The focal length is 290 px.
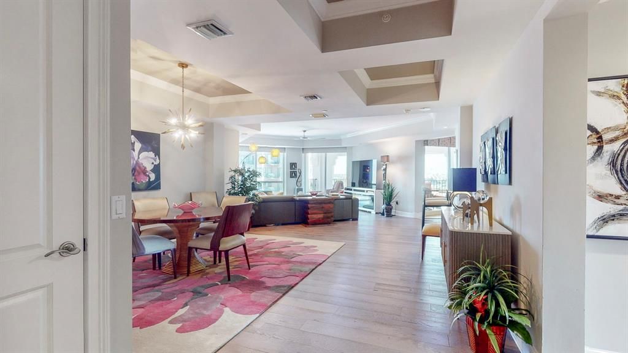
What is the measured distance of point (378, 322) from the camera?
2.55 m

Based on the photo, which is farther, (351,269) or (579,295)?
(351,269)

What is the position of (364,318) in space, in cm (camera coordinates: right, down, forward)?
(47, 131, 263)

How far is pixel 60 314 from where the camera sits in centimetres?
127

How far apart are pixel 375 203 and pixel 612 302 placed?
25.4 feet

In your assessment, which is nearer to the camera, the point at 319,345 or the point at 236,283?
the point at 319,345

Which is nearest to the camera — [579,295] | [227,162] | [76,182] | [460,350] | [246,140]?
[76,182]

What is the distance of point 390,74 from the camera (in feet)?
14.4

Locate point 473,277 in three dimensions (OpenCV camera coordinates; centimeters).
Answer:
(129, 82, 232)

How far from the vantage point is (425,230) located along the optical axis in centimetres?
414

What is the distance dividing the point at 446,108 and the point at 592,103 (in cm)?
322

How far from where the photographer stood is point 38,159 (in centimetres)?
122

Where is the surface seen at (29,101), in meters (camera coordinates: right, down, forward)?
(-1.18, -0.31, 1.19)

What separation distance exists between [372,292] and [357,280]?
350 mm

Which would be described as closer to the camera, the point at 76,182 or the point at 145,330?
the point at 76,182

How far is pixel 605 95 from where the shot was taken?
6.47ft

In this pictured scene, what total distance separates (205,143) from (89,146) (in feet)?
17.6

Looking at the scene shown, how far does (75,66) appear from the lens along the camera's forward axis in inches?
52.1

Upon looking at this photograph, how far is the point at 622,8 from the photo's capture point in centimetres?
195

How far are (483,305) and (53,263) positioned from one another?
259 centimetres

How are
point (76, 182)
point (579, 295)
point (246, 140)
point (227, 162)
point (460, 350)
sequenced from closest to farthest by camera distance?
point (76, 182)
point (579, 295)
point (460, 350)
point (227, 162)
point (246, 140)

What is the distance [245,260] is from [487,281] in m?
3.16

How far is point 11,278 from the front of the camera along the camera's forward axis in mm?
1125
